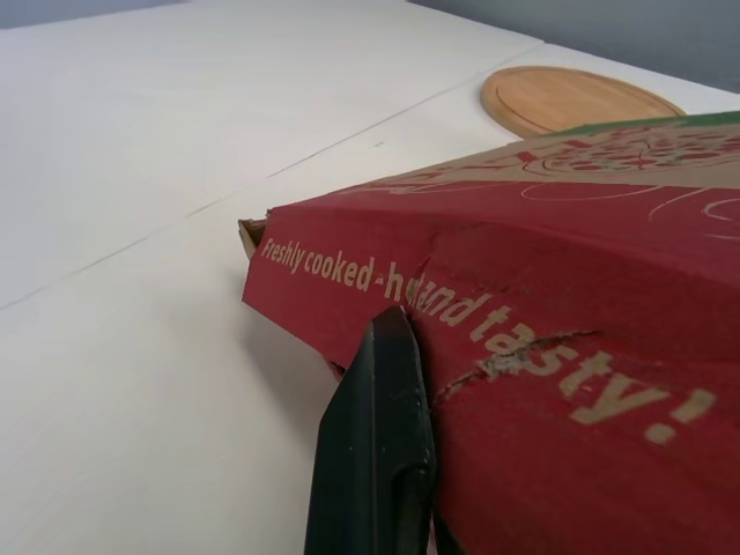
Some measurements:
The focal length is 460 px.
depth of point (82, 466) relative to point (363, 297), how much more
3.7 cm.
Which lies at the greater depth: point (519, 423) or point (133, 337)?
Point (133, 337).
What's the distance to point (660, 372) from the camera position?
5.4 cm.
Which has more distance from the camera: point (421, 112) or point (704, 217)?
Point (421, 112).
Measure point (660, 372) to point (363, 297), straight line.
7.3 cm.
